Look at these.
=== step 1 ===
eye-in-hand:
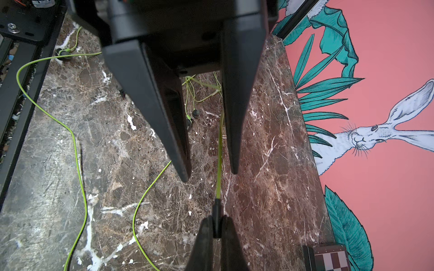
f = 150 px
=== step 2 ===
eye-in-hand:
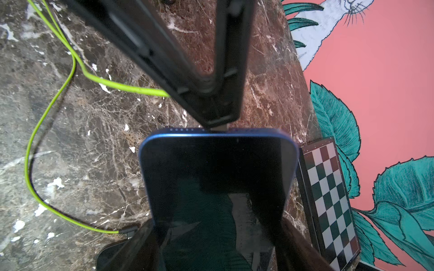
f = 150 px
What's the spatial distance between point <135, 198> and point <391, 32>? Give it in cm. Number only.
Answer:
54.4
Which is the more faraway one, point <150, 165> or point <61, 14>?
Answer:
point <61, 14>
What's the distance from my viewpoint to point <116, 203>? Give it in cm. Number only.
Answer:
18.8
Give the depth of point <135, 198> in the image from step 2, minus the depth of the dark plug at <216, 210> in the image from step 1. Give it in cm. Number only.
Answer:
10.5
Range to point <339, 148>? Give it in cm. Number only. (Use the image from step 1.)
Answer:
50.1
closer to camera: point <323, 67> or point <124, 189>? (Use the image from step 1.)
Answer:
point <124, 189>
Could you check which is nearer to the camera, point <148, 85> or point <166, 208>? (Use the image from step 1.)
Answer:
point <148, 85>
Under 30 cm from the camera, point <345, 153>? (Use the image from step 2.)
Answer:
No
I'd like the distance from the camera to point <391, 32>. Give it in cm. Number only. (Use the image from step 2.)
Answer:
30.6
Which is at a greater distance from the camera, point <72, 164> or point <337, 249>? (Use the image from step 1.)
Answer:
point <337, 249>
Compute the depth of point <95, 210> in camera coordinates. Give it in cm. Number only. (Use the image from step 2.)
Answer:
17.8
